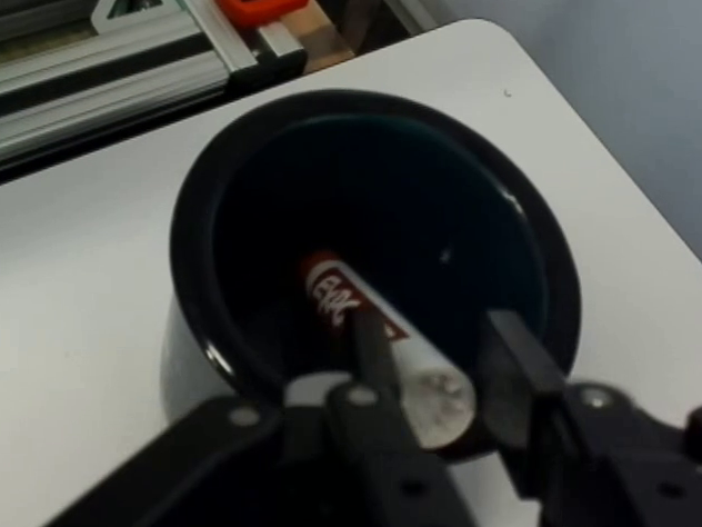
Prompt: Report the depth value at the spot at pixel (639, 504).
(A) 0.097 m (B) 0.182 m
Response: (A) 0.097 m

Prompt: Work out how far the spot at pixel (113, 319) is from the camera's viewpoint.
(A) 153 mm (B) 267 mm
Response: (B) 267 mm

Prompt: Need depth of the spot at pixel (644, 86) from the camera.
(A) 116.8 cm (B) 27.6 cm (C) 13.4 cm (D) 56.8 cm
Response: (A) 116.8 cm

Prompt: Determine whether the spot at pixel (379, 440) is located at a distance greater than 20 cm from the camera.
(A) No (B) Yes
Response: (A) No

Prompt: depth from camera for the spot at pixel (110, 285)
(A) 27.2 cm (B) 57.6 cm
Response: (A) 27.2 cm

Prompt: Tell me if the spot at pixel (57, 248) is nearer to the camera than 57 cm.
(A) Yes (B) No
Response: (A) Yes

